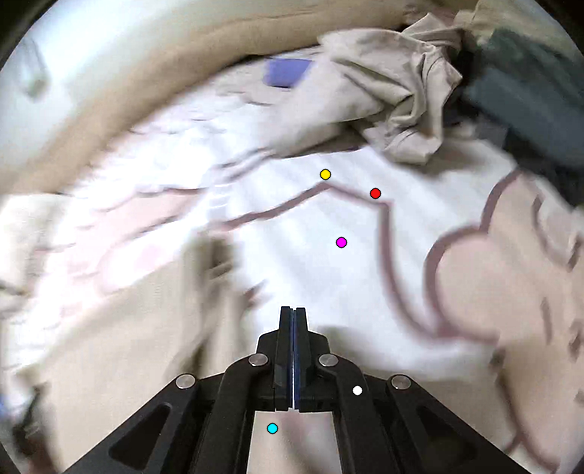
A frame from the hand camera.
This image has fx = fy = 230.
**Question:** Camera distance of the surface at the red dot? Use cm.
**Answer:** 20 centimetres, roughly.

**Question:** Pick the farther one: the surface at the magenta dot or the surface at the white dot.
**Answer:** The surface at the magenta dot, by depth.

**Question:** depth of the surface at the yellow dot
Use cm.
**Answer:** Maybe 23 centimetres.

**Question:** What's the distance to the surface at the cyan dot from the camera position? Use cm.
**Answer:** The depth is 11 centimetres.

